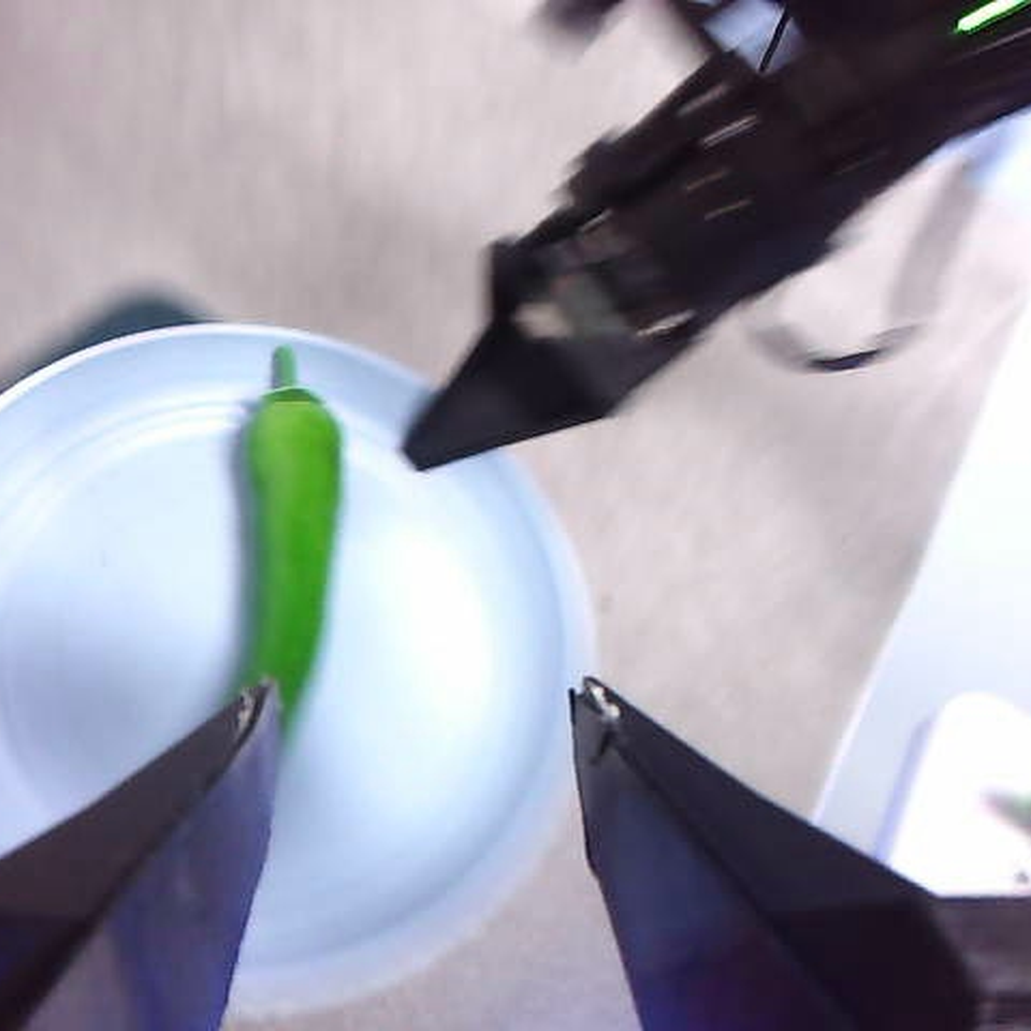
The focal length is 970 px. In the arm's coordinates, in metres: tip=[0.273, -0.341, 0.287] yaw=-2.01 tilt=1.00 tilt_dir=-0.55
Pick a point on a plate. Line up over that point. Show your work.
Plate: at (114, 647)
Where the gripper would land: below the image
Error right in the image ≈ -0.073 m
Error up in the image ≈ 0.089 m
Image right, in the arm's axes = (cos(yaw), sin(yaw)) = (cos(-2.01), sin(-2.01)) = (-0.425, -0.905)
Image up, in the arm's axes = (-sin(yaw), cos(yaw)) = (0.905, -0.425)
Move = error right × image right + error up × image up = -0.073 × (-0.425, -0.905) + 0.089 × (0.905, -0.425) = (0.112, 0.028) m
Target = tip + move = (0.273, -0.341) + (0.112, 0.028) = (0.385, -0.313) m
Distance to move = √(0.112² + 0.028²) = 0.115 m
Lined up to begin with (within 0.02 m)? 0.115 ≥ 0.02, so no
